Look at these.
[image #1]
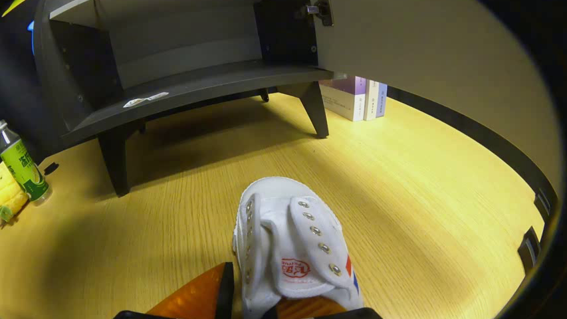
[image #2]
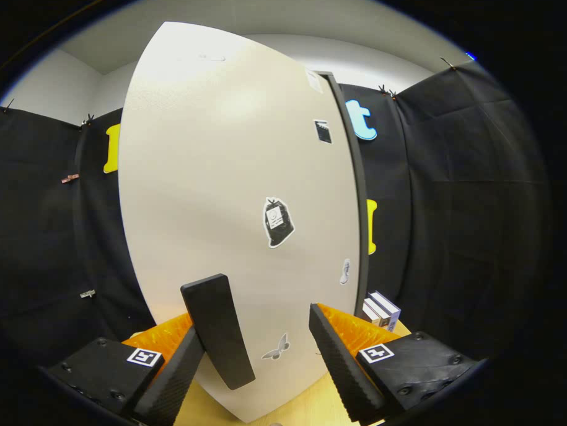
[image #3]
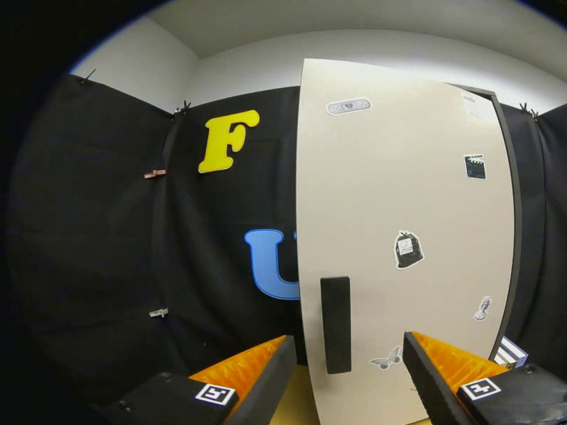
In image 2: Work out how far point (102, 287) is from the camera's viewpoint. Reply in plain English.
From the lens, point (102, 287) is about 62.6 cm away.
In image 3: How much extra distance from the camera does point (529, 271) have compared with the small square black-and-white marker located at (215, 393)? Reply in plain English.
The extra depth of point (529, 271) over the small square black-and-white marker located at (215, 393) is 43.1 cm.
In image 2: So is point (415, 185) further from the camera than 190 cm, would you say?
No
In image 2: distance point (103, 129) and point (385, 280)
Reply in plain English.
Between point (103, 129) and point (385, 280), the distance is 165.7 cm.
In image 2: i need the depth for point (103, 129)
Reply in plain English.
From the lens, point (103, 129) is about 62.7 cm away.
